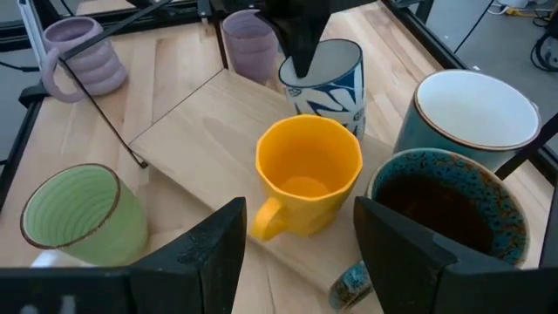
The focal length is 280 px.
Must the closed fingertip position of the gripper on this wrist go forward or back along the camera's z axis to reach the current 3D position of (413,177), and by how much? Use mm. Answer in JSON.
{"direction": "forward", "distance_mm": 124}

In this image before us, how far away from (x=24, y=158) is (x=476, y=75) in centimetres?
60.1

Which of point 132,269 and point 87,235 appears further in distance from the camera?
point 87,235

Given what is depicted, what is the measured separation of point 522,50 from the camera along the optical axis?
1.952 m

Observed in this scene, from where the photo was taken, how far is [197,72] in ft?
1.764

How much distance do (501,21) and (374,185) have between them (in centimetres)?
281.7

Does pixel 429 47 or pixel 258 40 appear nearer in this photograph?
pixel 258 40

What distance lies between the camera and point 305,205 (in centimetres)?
21.8

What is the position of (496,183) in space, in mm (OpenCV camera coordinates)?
(156, 17, 198)

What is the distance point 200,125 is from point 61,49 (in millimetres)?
249

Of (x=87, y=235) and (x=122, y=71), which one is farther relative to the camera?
(x=122, y=71)

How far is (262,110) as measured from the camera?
0.411 m

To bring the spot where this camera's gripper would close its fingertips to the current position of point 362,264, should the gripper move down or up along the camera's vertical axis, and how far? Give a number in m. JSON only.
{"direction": "down", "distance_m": 0.048}

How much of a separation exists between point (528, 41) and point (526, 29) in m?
0.171

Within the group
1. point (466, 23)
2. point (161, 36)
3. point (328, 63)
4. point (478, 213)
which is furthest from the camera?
point (466, 23)

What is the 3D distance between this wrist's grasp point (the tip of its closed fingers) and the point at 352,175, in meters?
0.140

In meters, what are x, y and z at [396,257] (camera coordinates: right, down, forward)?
(0.032, 0.027, 0.076)

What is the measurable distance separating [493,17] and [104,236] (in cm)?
295.9

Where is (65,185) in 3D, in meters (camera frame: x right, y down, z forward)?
(-0.216, 0.027, 0.286)

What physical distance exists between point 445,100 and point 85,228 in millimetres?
393

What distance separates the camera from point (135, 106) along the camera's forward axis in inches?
19.25

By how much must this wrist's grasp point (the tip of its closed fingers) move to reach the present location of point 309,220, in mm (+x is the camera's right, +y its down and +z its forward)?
(18, 35, 141)

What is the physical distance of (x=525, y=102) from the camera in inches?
9.25

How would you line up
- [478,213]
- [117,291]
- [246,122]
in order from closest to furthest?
[117,291] < [478,213] < [246,122]

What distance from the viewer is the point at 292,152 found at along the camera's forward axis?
287mm

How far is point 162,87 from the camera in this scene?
51.7 cm

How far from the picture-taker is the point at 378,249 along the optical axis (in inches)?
3.39
